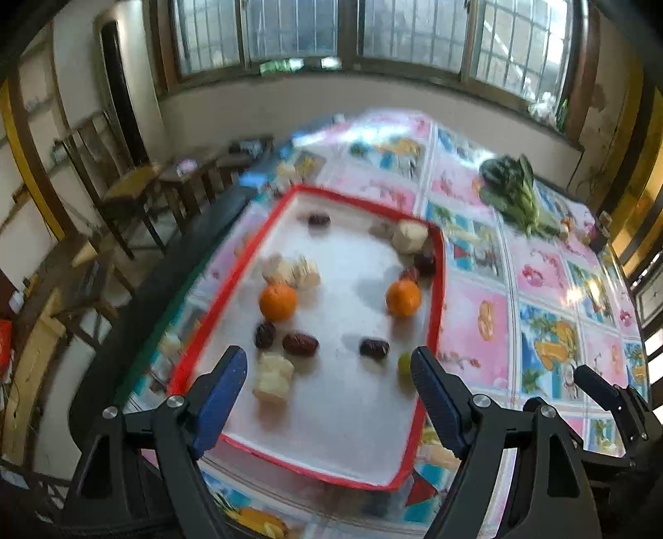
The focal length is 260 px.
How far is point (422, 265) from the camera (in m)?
0.260
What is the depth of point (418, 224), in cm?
27.6
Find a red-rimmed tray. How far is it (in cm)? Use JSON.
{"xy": [348, 425], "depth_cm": 17.8}
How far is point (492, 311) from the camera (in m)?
0.243
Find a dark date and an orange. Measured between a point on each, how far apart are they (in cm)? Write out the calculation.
Dark date: at (302, 345), depth ≈ 20.1 cm
Orange: at (279, 296), depth ≈ 21.4 cm
Difference in the image plane ≈ 4.3 cm
Depth difference = 21.4 - 20.1 = 1.3 cm
Total distance = sqrt(difference in the image plane^2 + depth difference^2) = sqrt(4.3^2 + 1.3^2) = 4.5 cm
